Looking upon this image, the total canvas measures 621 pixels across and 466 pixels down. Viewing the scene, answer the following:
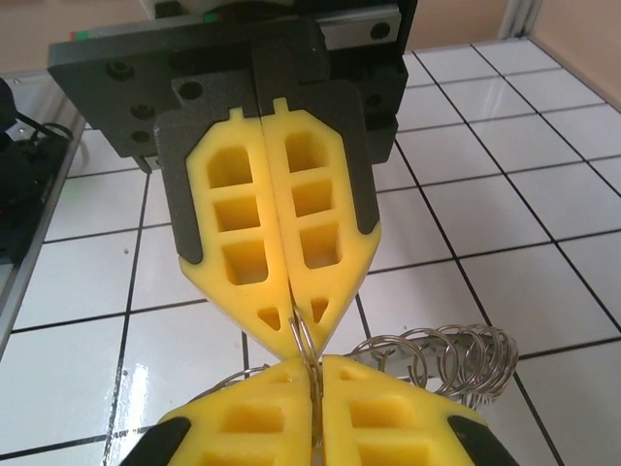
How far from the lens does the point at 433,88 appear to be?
1.791ft

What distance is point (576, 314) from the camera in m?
0.317

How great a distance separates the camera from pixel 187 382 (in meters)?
0.293

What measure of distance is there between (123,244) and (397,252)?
271 mm

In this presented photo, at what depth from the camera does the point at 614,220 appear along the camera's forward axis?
14.90 inches

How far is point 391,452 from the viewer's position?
5.8cm

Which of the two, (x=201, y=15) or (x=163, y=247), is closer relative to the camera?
(x=201, y=15)

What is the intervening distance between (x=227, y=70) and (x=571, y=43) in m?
0.712

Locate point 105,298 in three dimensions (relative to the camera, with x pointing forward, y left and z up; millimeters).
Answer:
(343, 185, -55)

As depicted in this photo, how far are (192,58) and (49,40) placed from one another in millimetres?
678

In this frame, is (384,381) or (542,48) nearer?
(384,381)

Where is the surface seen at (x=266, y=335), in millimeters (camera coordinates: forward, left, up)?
(94, 11, -24)

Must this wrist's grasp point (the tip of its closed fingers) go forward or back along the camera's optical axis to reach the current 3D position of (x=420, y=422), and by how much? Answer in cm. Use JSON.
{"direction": "back", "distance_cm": 3.1}

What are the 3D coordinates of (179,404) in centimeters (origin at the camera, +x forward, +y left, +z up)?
(28.3, 9.7, -12.4)

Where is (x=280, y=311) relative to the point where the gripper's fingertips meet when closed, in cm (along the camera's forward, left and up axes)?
(0.1, 0.9, 1.6)

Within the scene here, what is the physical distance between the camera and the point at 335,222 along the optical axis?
9.6cm

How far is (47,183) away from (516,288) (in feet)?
1.658

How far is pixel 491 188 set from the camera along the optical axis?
1.359 ft

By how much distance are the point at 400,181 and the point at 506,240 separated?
125mm

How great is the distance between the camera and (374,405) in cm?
7.1

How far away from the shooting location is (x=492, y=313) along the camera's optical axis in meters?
0.320

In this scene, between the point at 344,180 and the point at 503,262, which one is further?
the point at 503,262

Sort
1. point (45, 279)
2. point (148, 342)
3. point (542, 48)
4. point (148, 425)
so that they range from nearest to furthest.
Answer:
1. point (148, 425)
2. point (148, 342)
3. point (45, 279)
4. point (542, 48)

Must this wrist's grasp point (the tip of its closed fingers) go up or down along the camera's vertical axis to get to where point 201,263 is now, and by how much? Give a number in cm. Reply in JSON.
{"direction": "up", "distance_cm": 2.8}

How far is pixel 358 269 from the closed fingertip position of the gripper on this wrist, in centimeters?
2.8

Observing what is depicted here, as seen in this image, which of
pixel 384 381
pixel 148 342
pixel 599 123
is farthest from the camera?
pixel 599 123

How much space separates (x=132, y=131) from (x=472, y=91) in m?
0.534
